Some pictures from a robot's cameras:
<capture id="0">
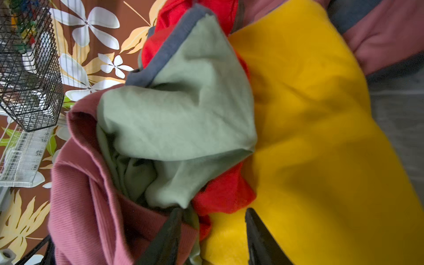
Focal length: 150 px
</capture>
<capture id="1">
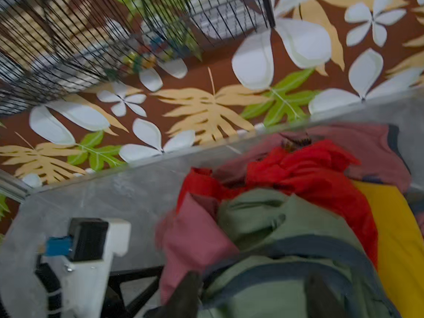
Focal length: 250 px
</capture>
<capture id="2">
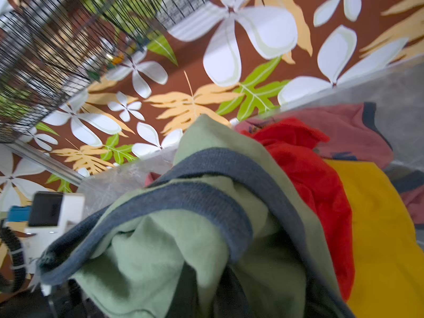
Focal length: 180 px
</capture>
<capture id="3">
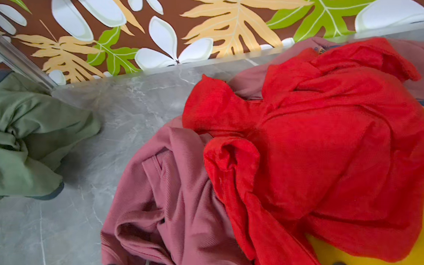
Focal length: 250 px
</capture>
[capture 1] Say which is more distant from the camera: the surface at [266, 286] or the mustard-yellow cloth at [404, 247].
The mustard-yellow cloth at [404, 247]
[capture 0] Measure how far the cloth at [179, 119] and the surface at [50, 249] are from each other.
Approx. 49.4 cm
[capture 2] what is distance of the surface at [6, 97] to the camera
Approx. 44.7 cm
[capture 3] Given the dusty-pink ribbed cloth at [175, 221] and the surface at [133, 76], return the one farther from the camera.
The surface at [133, 76]
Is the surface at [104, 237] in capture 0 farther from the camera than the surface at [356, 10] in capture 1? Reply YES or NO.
NO
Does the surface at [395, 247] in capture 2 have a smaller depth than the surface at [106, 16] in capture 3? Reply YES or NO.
YES
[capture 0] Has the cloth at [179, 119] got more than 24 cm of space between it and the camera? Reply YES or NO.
NO
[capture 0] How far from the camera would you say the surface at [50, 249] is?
Approx. 33.7 cm
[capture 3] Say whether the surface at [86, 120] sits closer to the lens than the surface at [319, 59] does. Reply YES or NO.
NO
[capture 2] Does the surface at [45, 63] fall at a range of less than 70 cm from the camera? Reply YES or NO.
YES
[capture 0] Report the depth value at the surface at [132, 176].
Approx. 15.0 cm
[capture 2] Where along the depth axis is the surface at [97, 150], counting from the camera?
Approx. 63.7 cm
